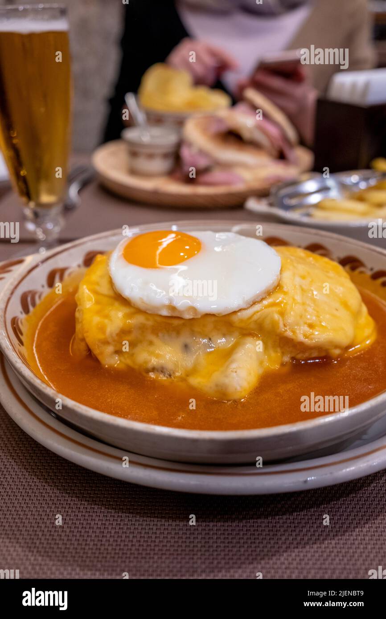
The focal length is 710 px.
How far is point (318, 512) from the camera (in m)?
0.382
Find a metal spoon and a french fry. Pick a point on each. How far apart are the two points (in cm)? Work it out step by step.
Metal spoon: at (137, 116), depth ~ 81.3 cm
French fry: at (344, 205), depth ~ 59.0 cm
Difference across the image ~ 23.3 cm
Depth difference = 81.3 - 59.0 = 22.3 cm
Distance = sqrt(difference across the image**2 + depth difference**2) = sqrt(23.3**2 + 22.3**2) = 32.3 cm
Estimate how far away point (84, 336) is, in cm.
44.0
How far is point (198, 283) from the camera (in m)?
0.430
